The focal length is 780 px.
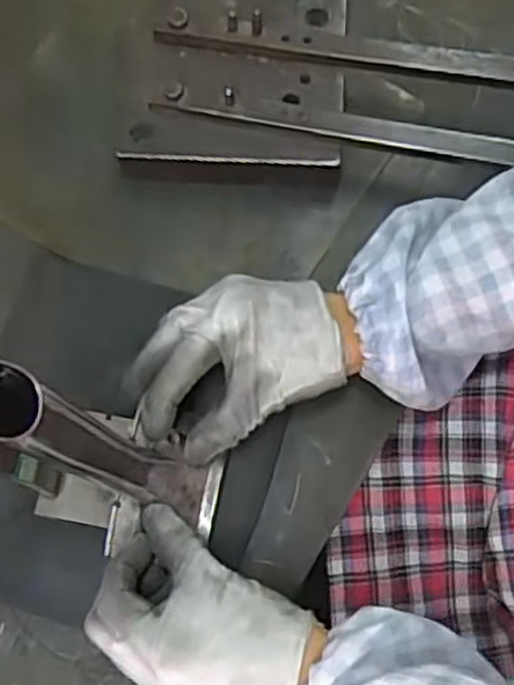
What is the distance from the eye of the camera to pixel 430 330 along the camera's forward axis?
0.432 metres

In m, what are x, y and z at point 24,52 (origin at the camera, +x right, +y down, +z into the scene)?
(-0.151, -0.187, 0.545)

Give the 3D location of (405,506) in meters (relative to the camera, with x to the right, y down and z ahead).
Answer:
(0.100, 0.111, 0.510)

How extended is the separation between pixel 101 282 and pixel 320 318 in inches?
6.11

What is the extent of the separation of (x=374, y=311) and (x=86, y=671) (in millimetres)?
259

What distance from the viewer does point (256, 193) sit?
20.48 inches

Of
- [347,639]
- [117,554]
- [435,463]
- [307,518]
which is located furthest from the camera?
[435,463]

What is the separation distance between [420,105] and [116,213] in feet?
0.698

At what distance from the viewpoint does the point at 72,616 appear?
1.443 feet

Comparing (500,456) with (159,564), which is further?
(500,456)

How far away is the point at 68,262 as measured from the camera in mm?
506

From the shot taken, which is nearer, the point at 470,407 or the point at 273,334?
the point at 273,334

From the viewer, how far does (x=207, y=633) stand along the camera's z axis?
1.211 ft

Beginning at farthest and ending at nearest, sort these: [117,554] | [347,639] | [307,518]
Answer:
[307,518] > [117,554] > [347,639]

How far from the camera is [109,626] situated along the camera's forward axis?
0.382 m

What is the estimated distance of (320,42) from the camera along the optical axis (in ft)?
1.660

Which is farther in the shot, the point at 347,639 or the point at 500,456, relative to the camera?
the point at 500,456

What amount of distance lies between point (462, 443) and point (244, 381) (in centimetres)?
16.9

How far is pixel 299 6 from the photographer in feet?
1.724

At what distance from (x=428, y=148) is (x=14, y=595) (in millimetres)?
359

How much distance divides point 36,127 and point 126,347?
0.523 ft

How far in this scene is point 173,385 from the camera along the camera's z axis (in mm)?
420

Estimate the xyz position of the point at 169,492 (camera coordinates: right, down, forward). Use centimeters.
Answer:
(-4.8, 8.4, 42.7)
